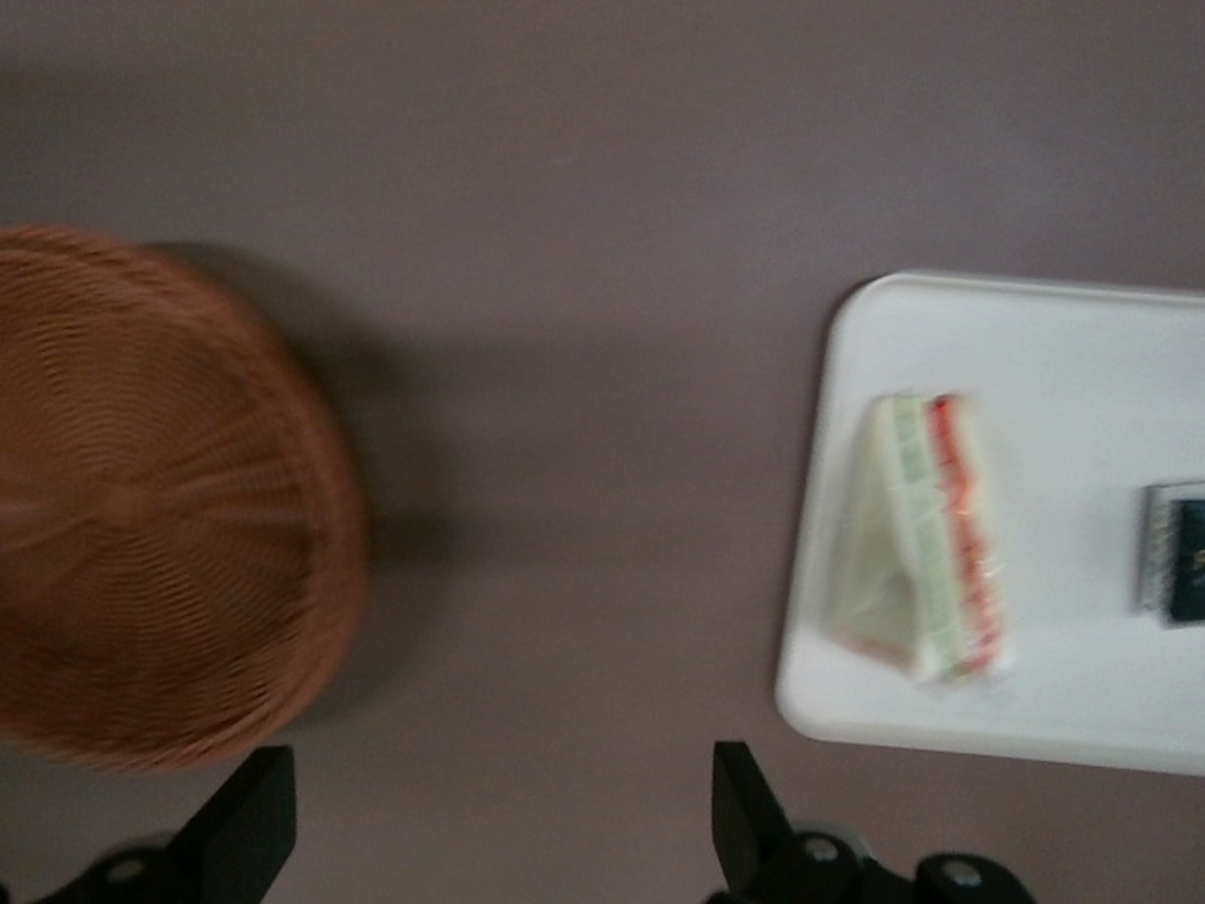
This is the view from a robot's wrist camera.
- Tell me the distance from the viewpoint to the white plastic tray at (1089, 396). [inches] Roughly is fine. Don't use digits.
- Fifteen inches.
